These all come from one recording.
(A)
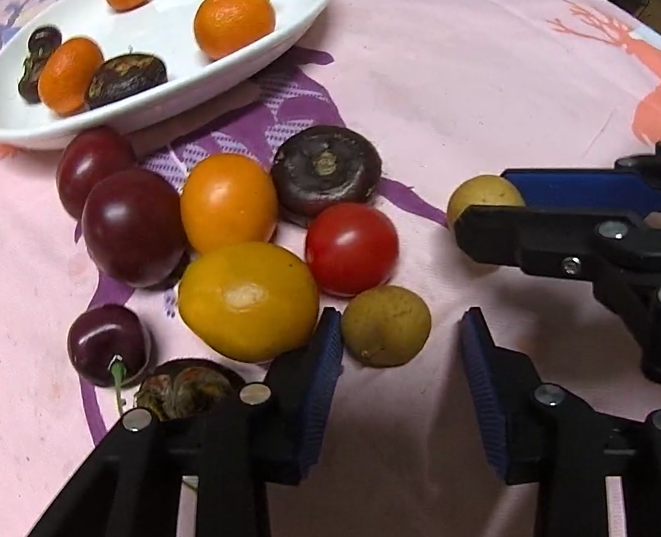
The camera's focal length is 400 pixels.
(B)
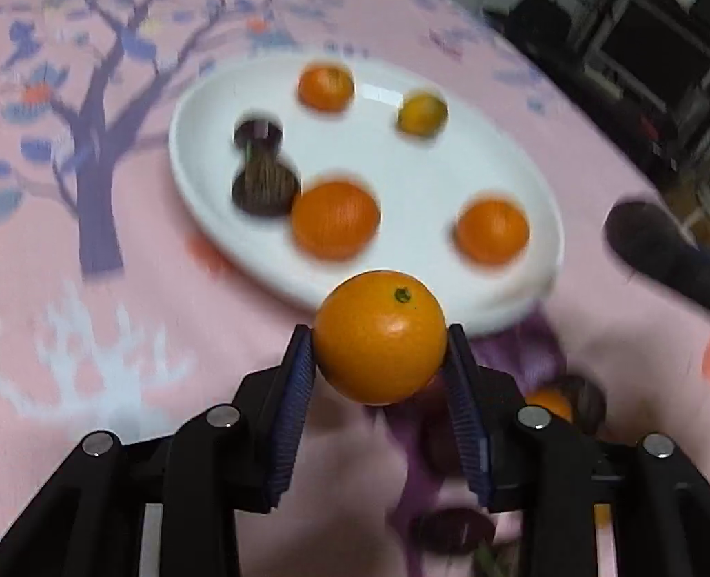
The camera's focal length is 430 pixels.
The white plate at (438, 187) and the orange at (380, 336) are 21.0 cm apart.
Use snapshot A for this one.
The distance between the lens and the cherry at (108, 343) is 10.9 cm.
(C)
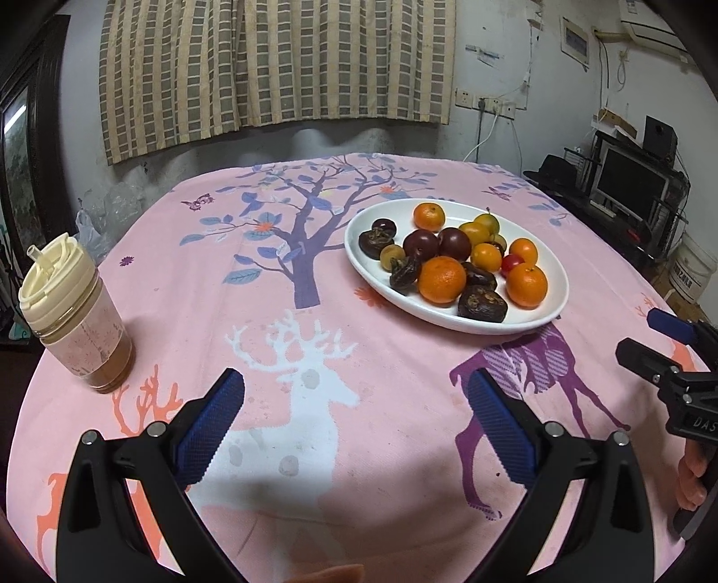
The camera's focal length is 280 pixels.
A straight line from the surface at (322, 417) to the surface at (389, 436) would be 4.5 cm long.
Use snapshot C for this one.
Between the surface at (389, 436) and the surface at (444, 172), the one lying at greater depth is the surface at (444, 172).
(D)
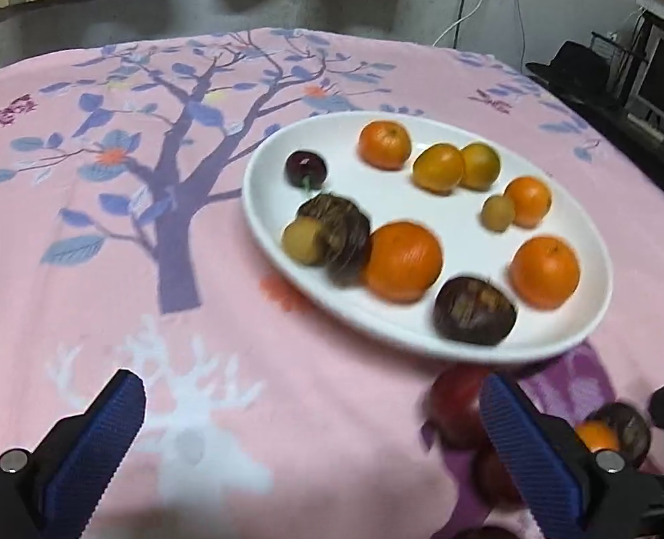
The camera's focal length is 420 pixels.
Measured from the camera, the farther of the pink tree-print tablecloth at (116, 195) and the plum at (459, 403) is the pink tree-print tablecloth.
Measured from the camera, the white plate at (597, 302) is 21.3 cm away.
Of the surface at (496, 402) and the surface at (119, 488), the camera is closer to the surface at (496, 402).
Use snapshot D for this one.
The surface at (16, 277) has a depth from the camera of 19.7 cm.
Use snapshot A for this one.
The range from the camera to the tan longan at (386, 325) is 11.0 cm.
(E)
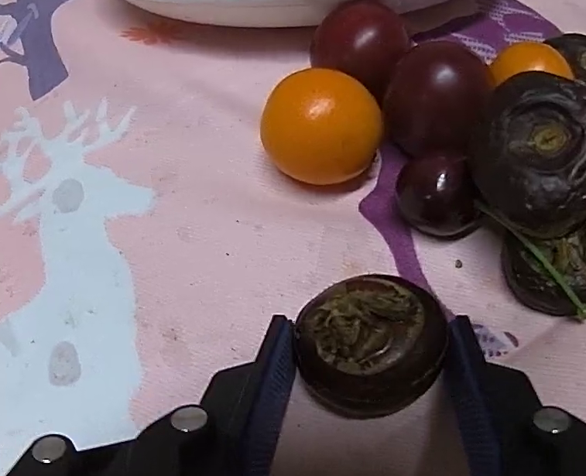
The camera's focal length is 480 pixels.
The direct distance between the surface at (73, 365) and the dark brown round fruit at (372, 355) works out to 9.0 cm.
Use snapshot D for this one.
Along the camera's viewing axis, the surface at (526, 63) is 116.8 cm out.
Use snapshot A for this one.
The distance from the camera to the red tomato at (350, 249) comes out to 11.9 cm.
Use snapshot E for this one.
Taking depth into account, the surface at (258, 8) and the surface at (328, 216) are 8.7 cm apart.
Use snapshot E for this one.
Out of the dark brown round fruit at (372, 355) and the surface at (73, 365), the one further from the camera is the surface at (73, 365).
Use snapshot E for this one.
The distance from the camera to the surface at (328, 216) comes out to 15.1 cm.
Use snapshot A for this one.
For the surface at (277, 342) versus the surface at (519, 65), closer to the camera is the surface at (277, 342).
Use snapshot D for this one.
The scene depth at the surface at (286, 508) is 14.6 cm.
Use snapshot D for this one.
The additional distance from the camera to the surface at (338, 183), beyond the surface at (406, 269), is 9.6 cm.
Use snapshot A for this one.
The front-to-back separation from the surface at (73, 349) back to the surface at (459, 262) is 3.3 cm.
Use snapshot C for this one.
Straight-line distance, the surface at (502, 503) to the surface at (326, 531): 10.6 cm.
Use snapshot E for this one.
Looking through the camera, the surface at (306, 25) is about 18.3 cm away.
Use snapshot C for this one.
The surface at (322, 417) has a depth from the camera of 16.7 cm.
